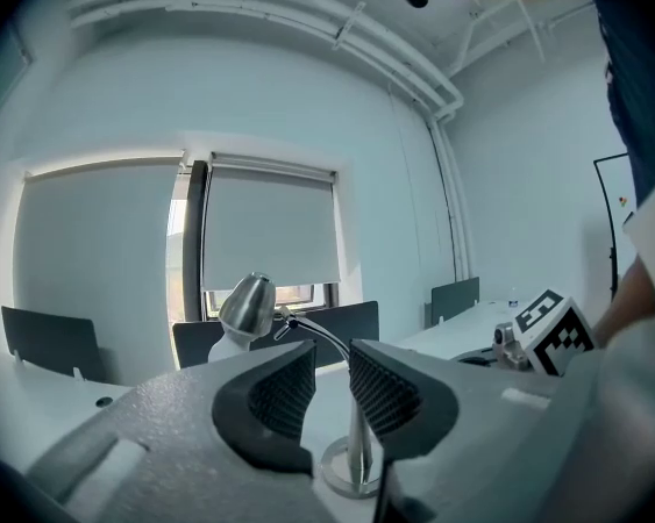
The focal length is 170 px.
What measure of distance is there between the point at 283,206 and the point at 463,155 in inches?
74.32

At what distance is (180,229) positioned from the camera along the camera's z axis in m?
0.71

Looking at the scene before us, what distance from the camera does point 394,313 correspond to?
944 millimetres

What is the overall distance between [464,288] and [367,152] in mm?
1226

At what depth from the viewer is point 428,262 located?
1139mm

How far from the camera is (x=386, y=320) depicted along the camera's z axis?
2.993 ft

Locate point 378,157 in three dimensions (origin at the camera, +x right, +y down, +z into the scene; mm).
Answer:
(331, -690, 1021)

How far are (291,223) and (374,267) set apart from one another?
1.646 feet

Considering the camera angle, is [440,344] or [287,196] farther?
[287,196]

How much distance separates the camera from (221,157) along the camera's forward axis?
2.491 ft

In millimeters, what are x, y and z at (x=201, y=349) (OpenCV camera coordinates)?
(-417, 290, 485)

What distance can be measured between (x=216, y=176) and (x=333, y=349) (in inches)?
39.05

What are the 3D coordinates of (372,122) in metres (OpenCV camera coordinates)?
(0.318, -1.018, 1.046)

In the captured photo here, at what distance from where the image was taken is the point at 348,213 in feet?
3.09

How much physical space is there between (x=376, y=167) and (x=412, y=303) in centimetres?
89.8

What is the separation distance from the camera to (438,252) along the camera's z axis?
1.21 meters

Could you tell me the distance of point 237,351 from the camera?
6.74 inches

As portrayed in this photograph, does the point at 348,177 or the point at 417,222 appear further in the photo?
the point at 417,222

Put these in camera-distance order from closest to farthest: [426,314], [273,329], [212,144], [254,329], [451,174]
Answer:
[254,329] → [273,329] → [212,144] → [426,314] → [451,174]

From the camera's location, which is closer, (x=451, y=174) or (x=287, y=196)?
(x=287, y=196)

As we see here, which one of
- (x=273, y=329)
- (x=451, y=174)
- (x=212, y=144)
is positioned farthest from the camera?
(x=451, y=174)

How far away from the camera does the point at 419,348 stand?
73.6cm

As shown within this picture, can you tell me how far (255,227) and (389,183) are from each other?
33.68 inches
